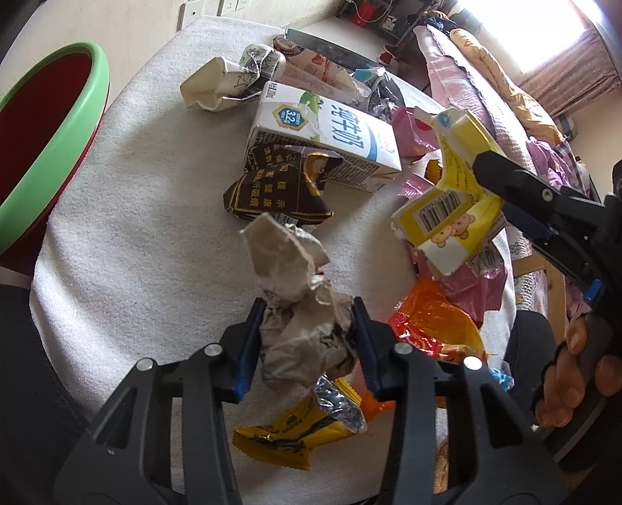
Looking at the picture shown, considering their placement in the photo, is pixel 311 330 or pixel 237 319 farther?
pixel 237 319

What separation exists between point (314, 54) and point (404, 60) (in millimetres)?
1702

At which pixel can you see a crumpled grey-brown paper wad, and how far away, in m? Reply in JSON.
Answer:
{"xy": [299, 303], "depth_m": 0.099}

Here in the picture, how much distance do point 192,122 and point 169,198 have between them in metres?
0.07

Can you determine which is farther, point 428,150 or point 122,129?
point 428,150

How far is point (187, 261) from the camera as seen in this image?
0.12m

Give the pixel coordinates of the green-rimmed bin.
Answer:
(47,128)

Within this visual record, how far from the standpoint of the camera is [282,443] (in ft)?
0.29

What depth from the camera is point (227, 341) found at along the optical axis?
83 millimetres

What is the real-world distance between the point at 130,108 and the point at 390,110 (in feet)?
0.75

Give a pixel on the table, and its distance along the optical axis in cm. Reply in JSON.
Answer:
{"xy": [136, 241], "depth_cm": 11.4}

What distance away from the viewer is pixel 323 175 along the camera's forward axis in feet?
0.46

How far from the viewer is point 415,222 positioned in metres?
0.12

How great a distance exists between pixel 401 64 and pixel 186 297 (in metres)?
1.85

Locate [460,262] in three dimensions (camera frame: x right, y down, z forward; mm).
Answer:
(68, 8, 92)

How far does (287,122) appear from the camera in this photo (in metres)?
0.13

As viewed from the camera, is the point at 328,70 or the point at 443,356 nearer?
the point at 443,356

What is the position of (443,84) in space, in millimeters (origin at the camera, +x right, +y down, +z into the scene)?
(417, -498, 534)

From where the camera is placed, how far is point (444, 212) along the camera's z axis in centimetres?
11.3

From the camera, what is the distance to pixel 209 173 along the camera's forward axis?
145 millimetres
